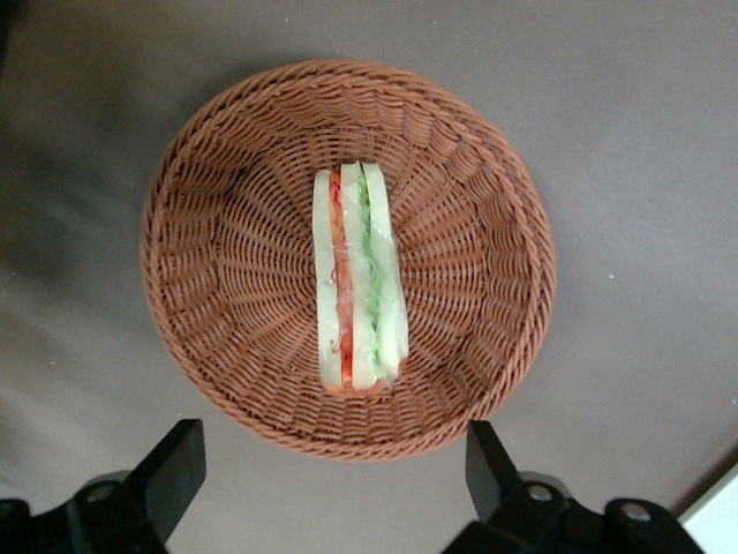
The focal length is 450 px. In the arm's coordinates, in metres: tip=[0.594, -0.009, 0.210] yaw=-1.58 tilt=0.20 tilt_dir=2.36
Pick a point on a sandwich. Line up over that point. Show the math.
Sandwich: at (359, 281)
Where the gripper would land: (374, 321)
Gap right in the image ≈ -0.011 m
Gap up in the image ≈ 0.019 m
Image right, in the arm's axes = (cos(yaw), sin(yaw)) = (cos(-1.58), sin(-1.58)) = (-0.009, -1.000)
Image up, in the arm's axes = (-sin(yaw), cos(yaw)) = (1.000, -0.009)
Move = gap right × image right + gap up × image up = -0.011 × (-0.009, -1.000) + 0.019 × (1.000, -0.009) = (0.019, 0.011) m
New position = tip + move = (0.594, -0.009) + (0.019, 0.011) = (0.613, 0.002) m
Length of the move = √(0.019² + 0.011²) = 0.022 m
Lined up before the move (within 0.02 m)? 0.022 ≥ 0.02, so no
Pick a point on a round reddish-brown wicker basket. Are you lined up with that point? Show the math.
Round reddish-brown wicker basket: at (219, 207)
Where the gripper would land: (374, 321)
Gap right in the image ≈ -0.133 m
Gap up in the image ≈ 0.050 m
Image right, in the arm's axes = (cos(yaw), sin(yaw)) = (cos(-1.58), sin(-1.58)) = (-0.009, -1.000)
Image up, in the arm's axes = (-sin(yaw), cos(yaw)) = (1.000, -0.009)
Move = gap right × image right + gap up × image up = -0.133 × (-0.009, -1.000) + 0.050 × (1.000, -0.009) = (0.051, 0.133) m
New position = tip + move = (0.594, -0.009) + (0.051, 0.133) = (0.645, 0.124) m
Length of the move = √(0.051² + 0.133²) = 0.142 m
Lined up (within 0.02 m)? 0.142 ≥ 0.02, so no
